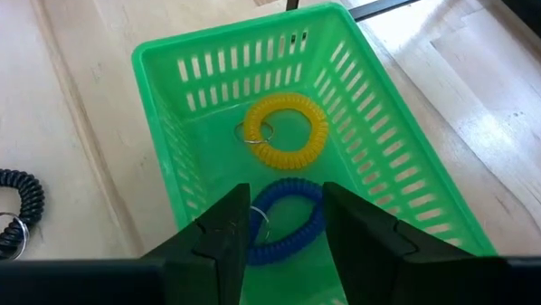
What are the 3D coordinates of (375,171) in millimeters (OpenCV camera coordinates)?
(58, 10, 163)

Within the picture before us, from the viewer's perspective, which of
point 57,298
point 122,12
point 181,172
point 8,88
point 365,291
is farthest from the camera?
point 122,12

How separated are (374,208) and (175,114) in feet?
0.410

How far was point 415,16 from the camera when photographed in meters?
0.244

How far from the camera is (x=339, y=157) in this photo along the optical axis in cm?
18.4

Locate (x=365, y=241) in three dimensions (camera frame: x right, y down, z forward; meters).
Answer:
(0.023, 0.022, 0.073)

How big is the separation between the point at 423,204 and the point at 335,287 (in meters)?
0.063

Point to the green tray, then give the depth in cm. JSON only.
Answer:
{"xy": [384, 151], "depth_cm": 15.5}

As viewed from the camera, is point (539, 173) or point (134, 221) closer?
point (134, 221)

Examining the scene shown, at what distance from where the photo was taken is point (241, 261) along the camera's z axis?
8.7 cm

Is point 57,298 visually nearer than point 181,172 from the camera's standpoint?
Yes

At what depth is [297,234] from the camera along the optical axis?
16.0cm

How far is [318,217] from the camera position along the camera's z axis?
0.540 feet

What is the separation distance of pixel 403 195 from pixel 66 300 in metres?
0.146

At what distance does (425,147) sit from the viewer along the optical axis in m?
0.133

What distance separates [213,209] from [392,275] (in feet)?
0.154

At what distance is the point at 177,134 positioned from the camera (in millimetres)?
152

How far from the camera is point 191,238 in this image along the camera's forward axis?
0.065 m
